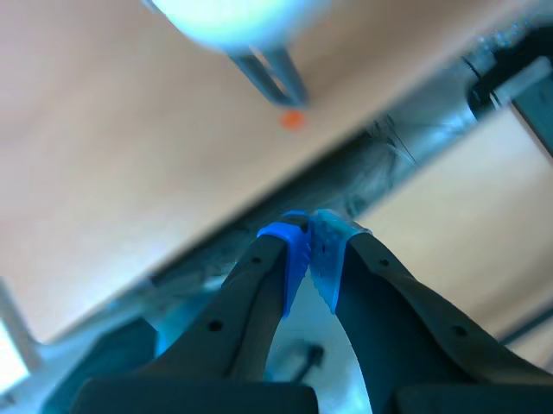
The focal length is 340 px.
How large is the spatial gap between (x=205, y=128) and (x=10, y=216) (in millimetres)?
318

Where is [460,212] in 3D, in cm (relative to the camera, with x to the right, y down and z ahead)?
(18.6, -0.1, 34.7)

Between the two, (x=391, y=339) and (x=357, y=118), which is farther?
(x=357, y=118)

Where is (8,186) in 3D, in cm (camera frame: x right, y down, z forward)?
(-38.9, -3.9, 48.2)

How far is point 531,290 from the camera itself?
0.334 m

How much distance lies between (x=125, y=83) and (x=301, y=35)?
233 mm

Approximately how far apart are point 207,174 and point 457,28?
1.046 ft

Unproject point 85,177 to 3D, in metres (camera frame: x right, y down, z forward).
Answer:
(-0.259, -0.049, 0.451)

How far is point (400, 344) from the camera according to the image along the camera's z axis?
76 mm

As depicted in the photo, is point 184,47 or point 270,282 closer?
point 270,282

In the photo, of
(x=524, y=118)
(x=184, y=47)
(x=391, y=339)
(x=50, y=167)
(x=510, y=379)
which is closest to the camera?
(x=510, y=379)

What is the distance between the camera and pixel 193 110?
423 mm

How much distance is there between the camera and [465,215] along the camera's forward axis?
0.346 meters

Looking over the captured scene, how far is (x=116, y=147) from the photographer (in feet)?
1.455

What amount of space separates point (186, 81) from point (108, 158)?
0.145m

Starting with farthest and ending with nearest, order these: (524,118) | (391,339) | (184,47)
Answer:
(184,47) > (524,118) > (391,339)

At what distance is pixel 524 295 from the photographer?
1.102 ft

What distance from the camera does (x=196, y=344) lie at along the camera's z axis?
6.3 centimetres

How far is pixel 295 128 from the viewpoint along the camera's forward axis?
0.398 meters

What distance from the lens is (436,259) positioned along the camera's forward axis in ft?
1.163

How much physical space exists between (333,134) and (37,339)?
1.630 ft

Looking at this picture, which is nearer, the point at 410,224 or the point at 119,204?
the point at 410,224

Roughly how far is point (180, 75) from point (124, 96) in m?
0.081
